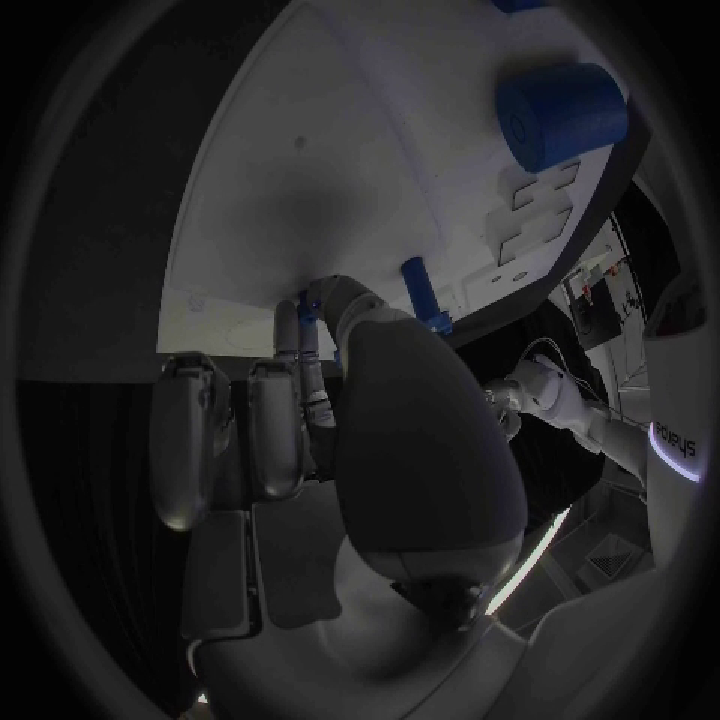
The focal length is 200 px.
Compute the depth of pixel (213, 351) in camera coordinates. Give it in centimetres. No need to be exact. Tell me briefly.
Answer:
Relative to the camera, pixel (213, 351) sits at a depth of 18 cm.
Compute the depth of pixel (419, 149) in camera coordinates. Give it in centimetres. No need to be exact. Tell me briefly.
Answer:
Relative to the camera, pixel (419, 149) sits at a depth of 7 cm.
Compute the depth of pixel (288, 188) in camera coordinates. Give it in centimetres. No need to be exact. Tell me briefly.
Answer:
Relative to the camera, pixel (288, 188) sits at a depth of 6 cm.
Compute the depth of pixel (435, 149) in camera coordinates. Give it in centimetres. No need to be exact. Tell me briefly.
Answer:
Relative to the camera, pixel (435, 149) sits at a depth of 7 cm.
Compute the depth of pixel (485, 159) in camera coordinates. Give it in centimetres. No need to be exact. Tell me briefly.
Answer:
Relative to the camera, pixel (485, 159) sits at a depth of 7 cm.
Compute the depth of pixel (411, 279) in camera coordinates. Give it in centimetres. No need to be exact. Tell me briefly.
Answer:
Relative to the camera, pixel (411, 279) sits at a depth of 12 cm.
